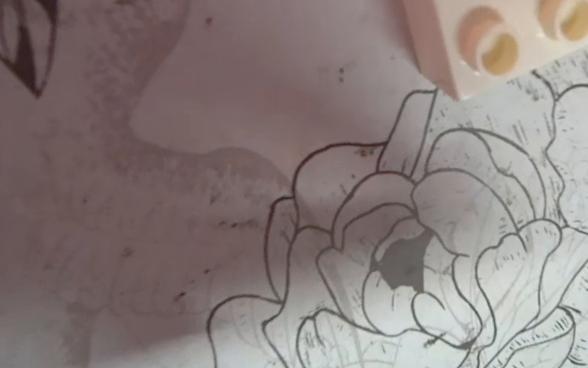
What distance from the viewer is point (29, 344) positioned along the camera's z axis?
119 mm

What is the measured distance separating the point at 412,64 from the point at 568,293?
83mm

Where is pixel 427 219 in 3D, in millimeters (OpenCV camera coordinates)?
(32, 8, 120)

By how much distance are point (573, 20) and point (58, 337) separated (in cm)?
11.4

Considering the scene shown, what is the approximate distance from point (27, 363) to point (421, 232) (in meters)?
0.082

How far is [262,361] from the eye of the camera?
129 millimetres

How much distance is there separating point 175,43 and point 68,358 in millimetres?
64

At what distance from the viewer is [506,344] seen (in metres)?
0.141

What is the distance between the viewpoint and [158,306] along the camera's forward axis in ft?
0.391

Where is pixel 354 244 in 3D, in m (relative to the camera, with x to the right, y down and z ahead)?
(0.015, 0.013, 0.120)

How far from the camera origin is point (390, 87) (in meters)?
0.106

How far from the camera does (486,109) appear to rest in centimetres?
11.0

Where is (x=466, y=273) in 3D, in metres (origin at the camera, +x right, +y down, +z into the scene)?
(0.044, 0.022, 0.128)

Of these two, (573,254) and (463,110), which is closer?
(463,110)

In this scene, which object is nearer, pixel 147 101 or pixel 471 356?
pixel 147 101

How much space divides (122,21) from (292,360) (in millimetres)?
79

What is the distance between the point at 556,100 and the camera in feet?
0.366

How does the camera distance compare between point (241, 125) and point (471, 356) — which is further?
point (471, 356)

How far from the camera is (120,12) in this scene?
3.74 inches

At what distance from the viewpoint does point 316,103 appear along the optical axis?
10.5 cm

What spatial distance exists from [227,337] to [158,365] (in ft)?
0.047
